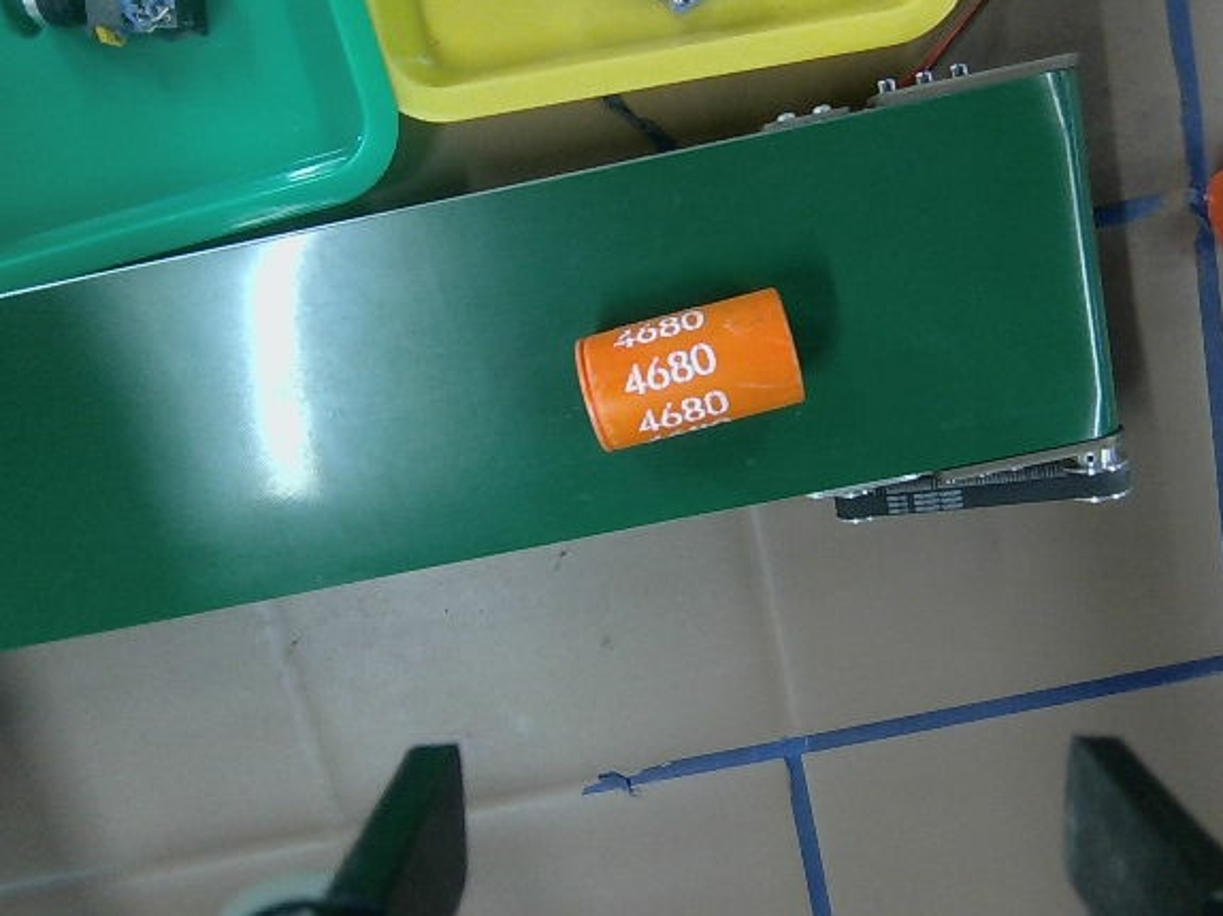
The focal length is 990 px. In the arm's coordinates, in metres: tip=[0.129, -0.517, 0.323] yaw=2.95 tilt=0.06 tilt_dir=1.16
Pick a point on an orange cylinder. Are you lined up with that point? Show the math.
Orange cylinder: at (674, 373)
Spot straight below the gripper: (724, 455)
Offset right in the image ≈ -0.019 m
Offset up in the image ≈ 0.040 m
Image right, in the arm's axes = (cos(yaw), sin(yaw)) = (cos(2.95), sin(2.95)) = (-0.982, 0.190)
Image up, in the arm's axes = (-sin(yaw), cos(yaw)) = (-0.190, -0.982)
Move = offset right × image right + offset up × image up = -0.019 × (-0.982, 0.190) + 0.040 × (-0.190, -0.982) = (0.011, -0.043) m
New position = tip + move = (0.129, -0.517) + (0.011, -0.043) = (0.140, -0.560) m
Length of the move = √(0.011² + (-0.043)²) = 0.044 m
Lined up (within 0.02 m)? 0.044 ≥ 0.02, so no
